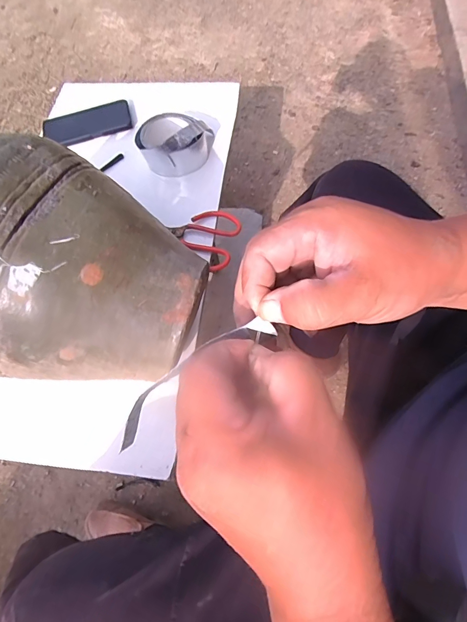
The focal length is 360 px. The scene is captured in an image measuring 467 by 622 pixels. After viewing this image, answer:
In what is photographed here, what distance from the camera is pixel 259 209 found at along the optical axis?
101.7 cm

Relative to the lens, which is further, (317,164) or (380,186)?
(317,164)

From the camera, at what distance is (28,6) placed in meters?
1.591

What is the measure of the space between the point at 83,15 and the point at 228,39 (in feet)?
2.201

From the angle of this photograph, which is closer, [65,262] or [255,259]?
[255,259]

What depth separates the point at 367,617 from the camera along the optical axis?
0.481ft

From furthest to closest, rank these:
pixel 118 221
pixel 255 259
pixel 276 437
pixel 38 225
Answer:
pixel 118 221 → pixel 38 225 → pixel 255 259 → pixel 276 437

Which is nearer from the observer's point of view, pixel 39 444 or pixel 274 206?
pixel 39 444

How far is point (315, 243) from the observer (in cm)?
19.9

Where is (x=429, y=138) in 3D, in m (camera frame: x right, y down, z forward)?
(0.589, -0.520, 1.092)

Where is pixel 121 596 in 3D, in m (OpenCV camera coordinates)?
(-0.084, 0.215, 0.273)

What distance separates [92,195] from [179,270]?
107 millimetres

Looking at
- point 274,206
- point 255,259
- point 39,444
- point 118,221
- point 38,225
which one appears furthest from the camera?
point 274,206

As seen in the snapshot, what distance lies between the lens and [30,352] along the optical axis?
32.0 cm

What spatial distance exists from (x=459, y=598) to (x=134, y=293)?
0.300 meters

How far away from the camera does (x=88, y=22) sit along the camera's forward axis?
1509mm

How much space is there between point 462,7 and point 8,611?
176.7 cm

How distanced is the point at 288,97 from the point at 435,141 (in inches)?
19.21

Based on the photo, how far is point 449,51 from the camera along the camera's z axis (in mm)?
1167

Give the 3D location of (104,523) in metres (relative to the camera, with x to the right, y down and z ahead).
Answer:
(-0.240, 0.394, 0.675)

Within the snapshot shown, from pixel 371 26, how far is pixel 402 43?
155 mm

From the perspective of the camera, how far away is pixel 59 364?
33.5 centimetres

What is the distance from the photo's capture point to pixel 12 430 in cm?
44.8
